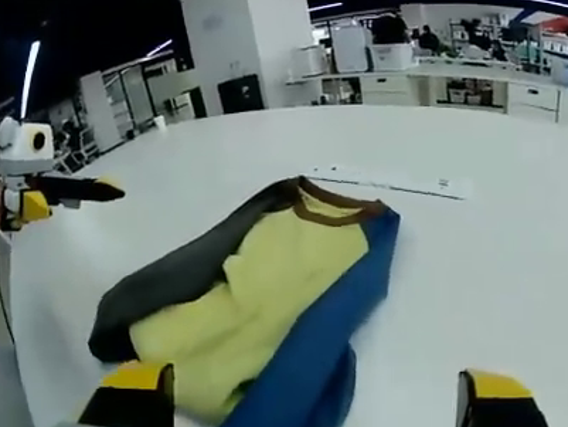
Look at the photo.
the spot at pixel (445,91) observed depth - 375.1 centimetres
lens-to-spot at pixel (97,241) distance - 51.0 centimetres
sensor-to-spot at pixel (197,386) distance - 18.8 centimetres
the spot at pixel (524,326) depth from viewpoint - 17.8 centimetres
